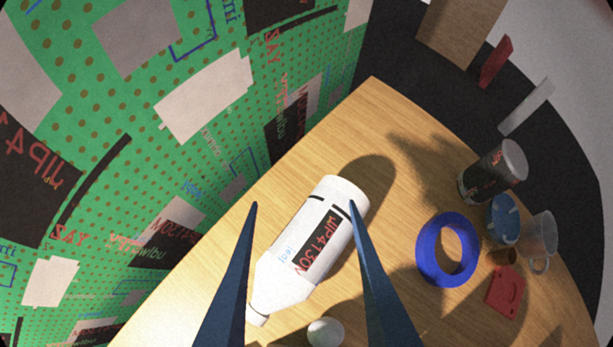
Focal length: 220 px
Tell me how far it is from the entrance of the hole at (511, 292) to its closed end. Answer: approx. 0.8cm
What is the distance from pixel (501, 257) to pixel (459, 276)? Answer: approx. 8.9cm
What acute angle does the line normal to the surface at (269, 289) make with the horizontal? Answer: approx. 59°
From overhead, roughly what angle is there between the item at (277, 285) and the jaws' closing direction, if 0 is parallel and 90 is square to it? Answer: approx. 53°
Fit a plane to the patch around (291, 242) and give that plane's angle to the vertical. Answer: approx. 63°
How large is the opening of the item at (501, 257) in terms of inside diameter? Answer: approx. 2.8cm
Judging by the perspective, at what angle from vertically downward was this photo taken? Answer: approx. 24°
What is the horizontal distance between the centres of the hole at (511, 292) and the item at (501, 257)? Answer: approx. 9.4cm
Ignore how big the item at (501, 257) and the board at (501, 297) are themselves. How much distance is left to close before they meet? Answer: approx. 0.7cm
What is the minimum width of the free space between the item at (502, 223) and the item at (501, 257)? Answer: approx. 0.7cm
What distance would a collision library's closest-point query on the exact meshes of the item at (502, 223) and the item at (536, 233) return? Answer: approx. 2.7cm
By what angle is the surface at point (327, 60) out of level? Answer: approx. 90°
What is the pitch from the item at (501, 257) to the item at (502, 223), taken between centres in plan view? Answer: approx. 7.0cm
